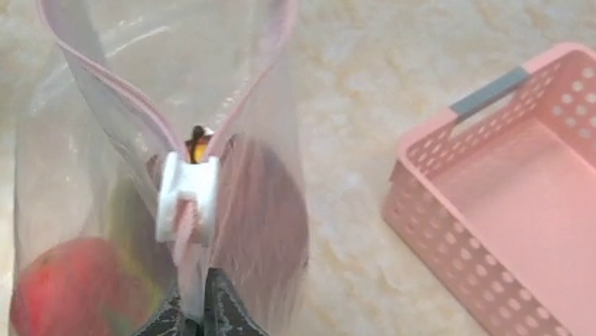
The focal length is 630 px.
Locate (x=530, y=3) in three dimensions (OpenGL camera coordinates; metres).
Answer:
(0.242, 0.173, -0.700)

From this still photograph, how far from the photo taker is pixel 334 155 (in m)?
0.543

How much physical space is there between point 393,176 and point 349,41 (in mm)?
207

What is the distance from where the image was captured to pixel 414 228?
480 mm

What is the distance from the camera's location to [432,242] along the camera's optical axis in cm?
47.0

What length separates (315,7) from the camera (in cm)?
64.6

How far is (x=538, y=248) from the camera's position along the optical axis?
0.521m

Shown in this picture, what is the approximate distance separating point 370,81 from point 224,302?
19.69 inches

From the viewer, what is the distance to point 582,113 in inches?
22.08

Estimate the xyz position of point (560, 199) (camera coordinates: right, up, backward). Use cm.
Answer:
(21.8, -2.8, -55.3)

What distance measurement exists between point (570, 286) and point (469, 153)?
0.436 ft

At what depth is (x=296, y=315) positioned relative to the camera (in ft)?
1.483

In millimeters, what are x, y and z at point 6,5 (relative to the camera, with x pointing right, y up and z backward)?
(-285, 160, -586)

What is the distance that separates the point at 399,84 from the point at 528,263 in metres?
0.198

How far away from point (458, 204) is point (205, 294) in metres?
0.437

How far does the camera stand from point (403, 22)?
25.72 inches

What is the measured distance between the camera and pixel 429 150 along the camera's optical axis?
1.583 ft

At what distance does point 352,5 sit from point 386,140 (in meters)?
0.174
